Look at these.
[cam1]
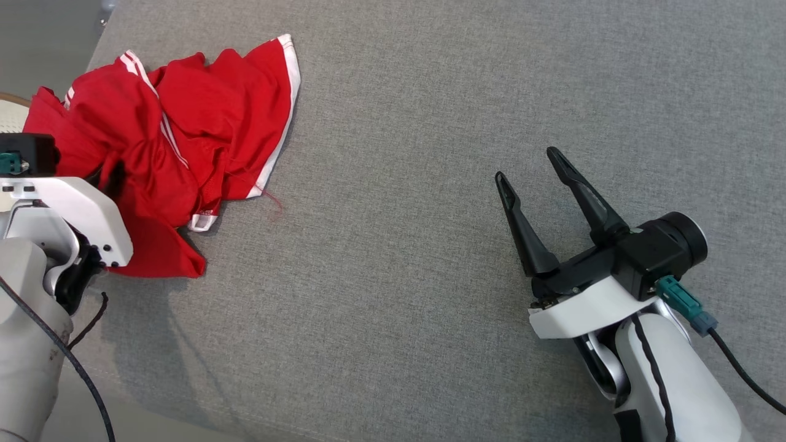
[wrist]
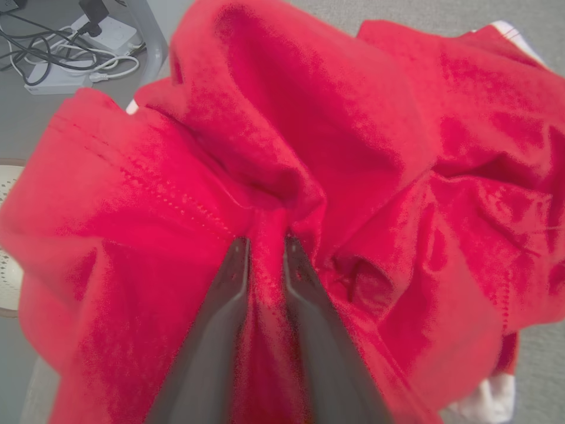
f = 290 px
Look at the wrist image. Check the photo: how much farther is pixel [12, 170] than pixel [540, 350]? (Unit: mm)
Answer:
359 mm
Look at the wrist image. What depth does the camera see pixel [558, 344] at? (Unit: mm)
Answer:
120 mm
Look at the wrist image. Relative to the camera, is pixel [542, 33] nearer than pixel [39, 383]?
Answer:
No
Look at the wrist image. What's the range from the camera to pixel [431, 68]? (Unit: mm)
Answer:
131 mm
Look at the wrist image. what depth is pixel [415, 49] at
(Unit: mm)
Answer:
133 mm
